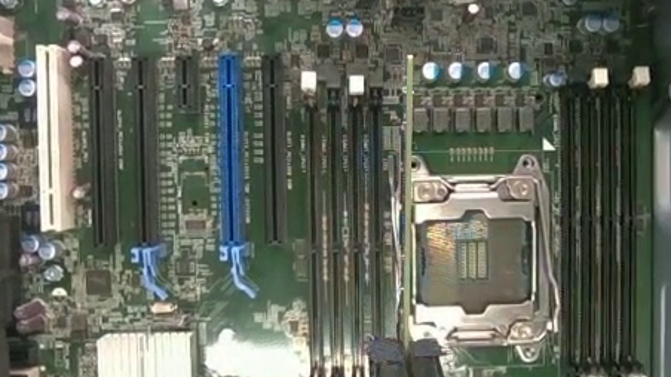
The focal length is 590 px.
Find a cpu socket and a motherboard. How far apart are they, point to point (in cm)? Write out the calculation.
Cpu socket: pixel (481, 290), depth ≈ 28.7 cm
Motherboard: pixel (264, 174), depth ≈ 27.7 cm
Gap in the image plane ≈ 11.9 cm
Depth gap = 28.7 − 27.7 = 1.0 cm
Distance = √(gap in the image plane² + depth gap²) = √(11.9² + 1.0²) = 11.9 cm
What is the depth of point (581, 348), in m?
0.289
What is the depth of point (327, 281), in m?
0.285
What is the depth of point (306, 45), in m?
0.284
